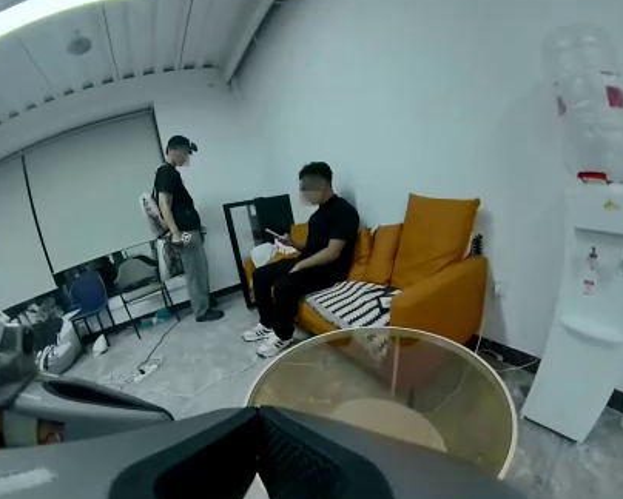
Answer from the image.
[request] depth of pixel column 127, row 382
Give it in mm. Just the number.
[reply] 1082
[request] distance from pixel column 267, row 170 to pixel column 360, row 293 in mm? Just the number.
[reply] 1918
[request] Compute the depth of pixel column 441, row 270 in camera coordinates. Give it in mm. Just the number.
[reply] 990
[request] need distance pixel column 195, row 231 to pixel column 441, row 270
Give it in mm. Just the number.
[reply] 1817
